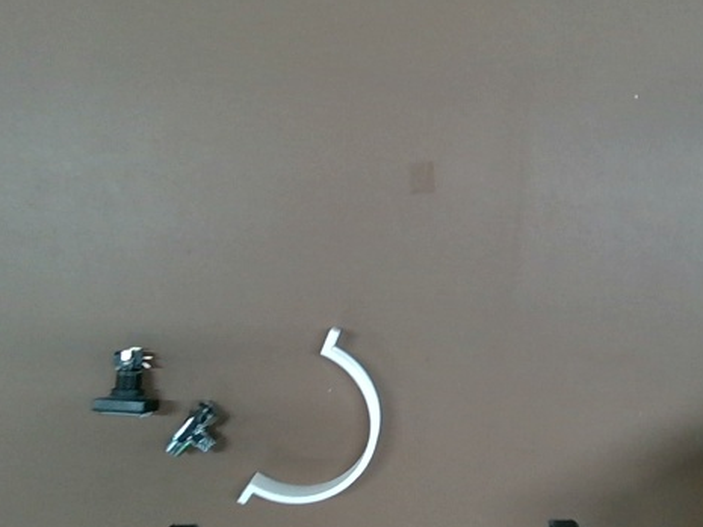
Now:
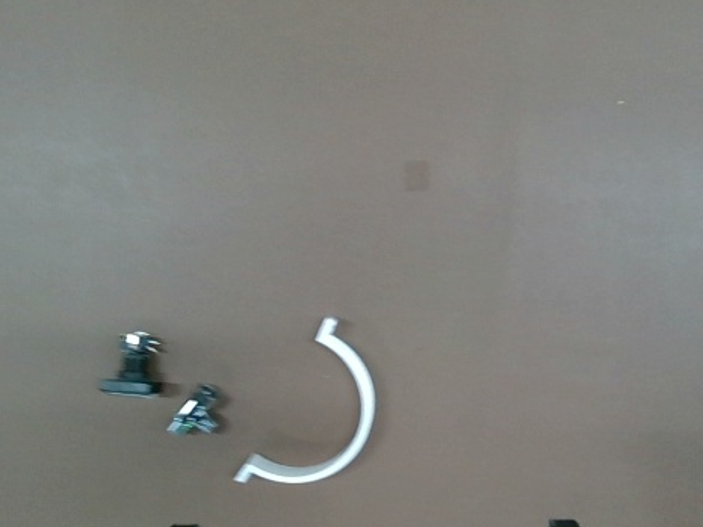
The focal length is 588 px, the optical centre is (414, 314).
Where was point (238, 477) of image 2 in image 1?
[238, 498]
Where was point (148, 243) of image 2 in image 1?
[140, 254]
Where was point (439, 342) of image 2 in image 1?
[448, 352]
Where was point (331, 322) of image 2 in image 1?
[335, 333]
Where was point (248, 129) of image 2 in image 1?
[244, 131]
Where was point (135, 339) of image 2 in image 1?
[129, 355]
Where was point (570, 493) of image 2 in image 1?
[588, 508]
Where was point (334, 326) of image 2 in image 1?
[338, 338]
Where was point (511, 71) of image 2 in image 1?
[521, 66]
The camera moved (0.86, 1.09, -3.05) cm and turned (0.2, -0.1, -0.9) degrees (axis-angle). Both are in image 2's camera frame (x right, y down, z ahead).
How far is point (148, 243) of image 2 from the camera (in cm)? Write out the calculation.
Same point in image 1: (140, 254)
Lens distortion: small
Corrected for the turn = (140, 254) rotated by (-0.2, 0.1, 0.9) degrees = (142, 252)
Disparity in y = 252 − 243 = 9 px, too small to triangulate
Depth by eye ≈ 59.4 cm
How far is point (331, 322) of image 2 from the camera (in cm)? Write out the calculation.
Same point in image 1: (335, 333)
Lens distortion: small
Corrected for the turn = (335, 333) rotated by (-0.2, 0.1, 0.9) degrees = (336, 334)
Disparity in y = 334 − 322 = 12 px
Pixels from centre = 334 − 314 = 20 px
Depth = (focal length × move down − pixels from centre × move ahead) ÷ disparity = (588 × 1.09 − 20 × (-3.05)) ÷ 12 = (640.92 − (-61)) ÷ 12 = 701.92 ÷ 12 = 58.5 cm
